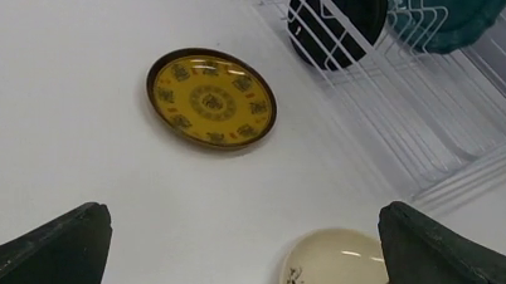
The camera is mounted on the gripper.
**State the lateral offset of the yellow plate at x=208, y=97 with respect to the gripper tips. A rough figure will do.**
6cm to the left or so.

**how far in front of the tool tip is the yellow plate at x=208, y=97, along the approach
A rough figure will do.**
That'd be 33cm.

**How far in front of the tool tip does the cream plate at x=334, y=279 sit along the gripper's axis, ignoring sideways offset? A rough figure will do.**
Something like 13cm.

**Would a move to the left bring the gripper in line with the cream plate at x=334, y=279?**
no

